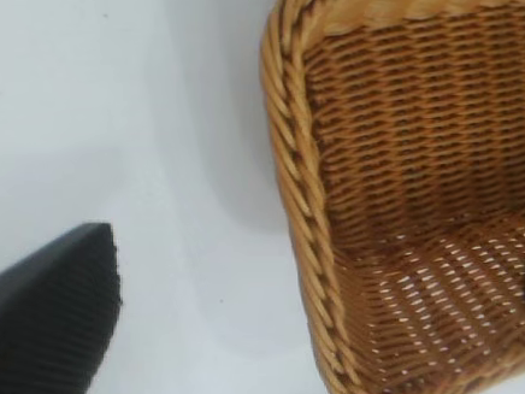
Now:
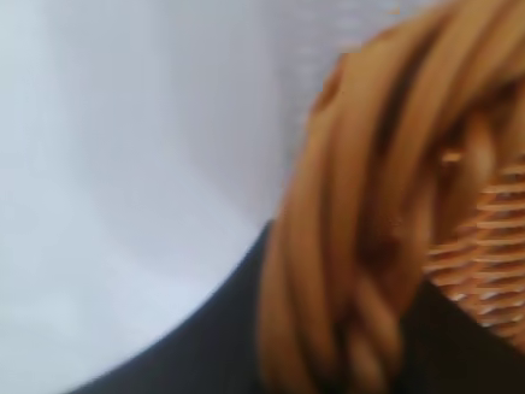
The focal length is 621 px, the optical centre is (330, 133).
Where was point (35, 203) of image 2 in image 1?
[120, 178]
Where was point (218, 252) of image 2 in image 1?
[230, 217]
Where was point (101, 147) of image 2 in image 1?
[163, 143]
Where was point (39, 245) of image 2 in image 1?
[119, 208]
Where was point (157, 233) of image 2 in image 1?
[192, 202]
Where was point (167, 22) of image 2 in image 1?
[207, 66]
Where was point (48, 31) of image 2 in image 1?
[140, 71]
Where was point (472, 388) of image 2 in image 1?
on the gripper
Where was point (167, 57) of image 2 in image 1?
[206, 87]
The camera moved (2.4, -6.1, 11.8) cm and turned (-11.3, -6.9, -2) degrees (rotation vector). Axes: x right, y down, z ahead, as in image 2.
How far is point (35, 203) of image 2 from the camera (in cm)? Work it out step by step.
Same point in image 1: (120, 178)
Lens distortion: small
Corrected for the turn = (120, 178) rotated by (11.3, 6.9, 2) degrees = (200, 50)
Parallax in x = 200 − 35 = 165 px
Pixels from centre = 200 − 330 = -130 px
Depth = (focal length × move right − pixels from centre × move ahead) ÷ parallax = (621 × 2.4 − (-130) × 11.8) ÷ 165 = (1490.4 − (-1534)) ÷ 165 = 3024.4 ÷ 165 = 18.3 cm
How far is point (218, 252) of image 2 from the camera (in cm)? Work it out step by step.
Same point in image 1: (230, 217)
Lens distortion: small
Corrected for the turn = (230, 217) rotated by (11.3, 6.9, 2) degrees = (306, 91)
Parallax in y = 91 − 252 = -161 px
Pixels from centre = 91 − 133 = -42 px
Depth = (focal length × move down − pixels from centre × move ahead) ÷ parallax = (621 × (-6.1) − (-42) × 11.8) ÷ (-161) = (-3788.1 − (-495.6)) ÷ (-161) = -3292.5 ÷ (-161) = 20.5 cm
